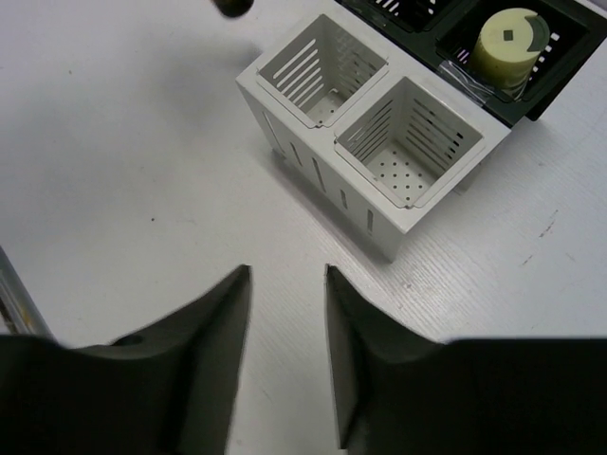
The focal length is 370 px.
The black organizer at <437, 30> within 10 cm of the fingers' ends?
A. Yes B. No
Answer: B
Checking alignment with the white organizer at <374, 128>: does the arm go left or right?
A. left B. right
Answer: B
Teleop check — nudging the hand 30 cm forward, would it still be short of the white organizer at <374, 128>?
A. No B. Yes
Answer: A
